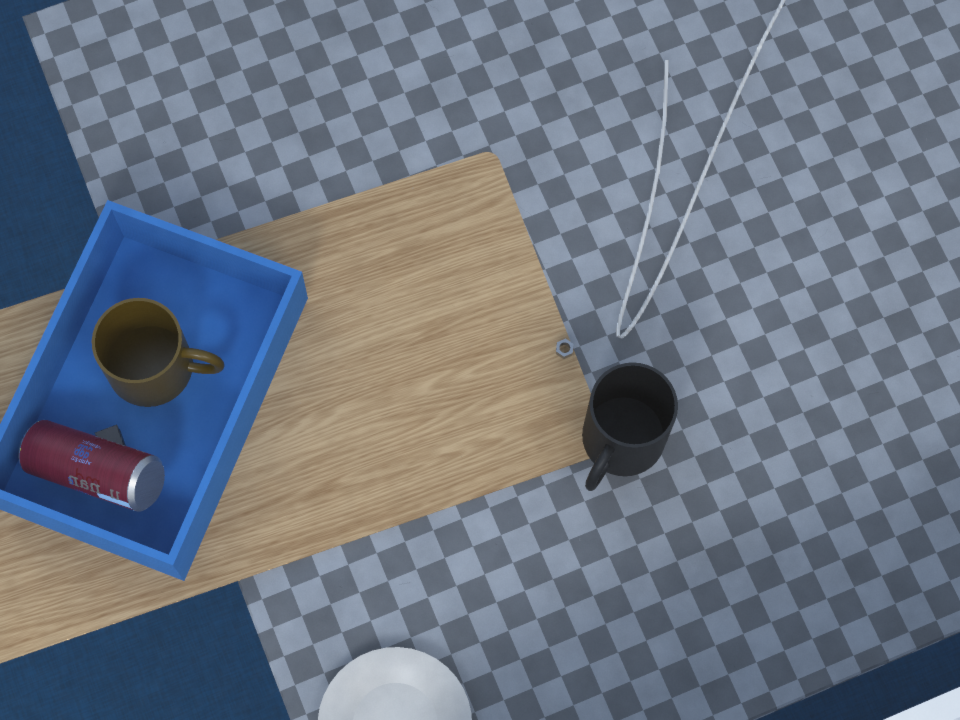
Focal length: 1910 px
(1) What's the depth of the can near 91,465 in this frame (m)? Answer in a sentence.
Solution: The can near 91,465 sits about 1.73 m away.
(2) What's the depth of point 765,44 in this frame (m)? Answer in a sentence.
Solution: Point 765,44 sits about 1.95 m away.
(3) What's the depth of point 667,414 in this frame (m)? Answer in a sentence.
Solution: Point 667,414 sits about 1.78 m away.
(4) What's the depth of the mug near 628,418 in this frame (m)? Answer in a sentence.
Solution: The mug near 628,418 sits about 1.83 m away.
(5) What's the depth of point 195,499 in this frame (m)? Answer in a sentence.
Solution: Point 195,499 sits about 1.72 m away.
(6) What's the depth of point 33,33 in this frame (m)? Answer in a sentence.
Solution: Point 33,33 sits about 1.95 m away.
